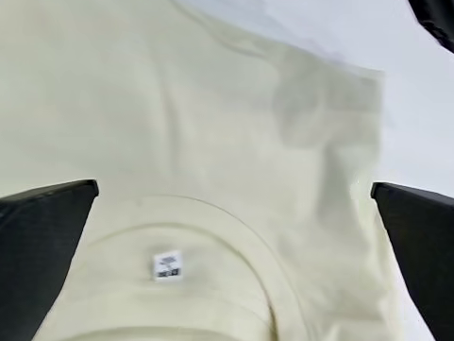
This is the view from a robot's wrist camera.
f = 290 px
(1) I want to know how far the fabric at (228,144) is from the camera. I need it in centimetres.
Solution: Estimated at 20.4 centimetres.
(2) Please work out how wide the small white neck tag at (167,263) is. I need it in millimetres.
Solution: About 16 millimetres, judging by the image.
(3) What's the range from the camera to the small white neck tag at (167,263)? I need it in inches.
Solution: Somewhere near 6.5 inches.
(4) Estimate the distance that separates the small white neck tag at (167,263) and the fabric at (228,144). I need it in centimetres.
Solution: Close to 8.8 centimetres.
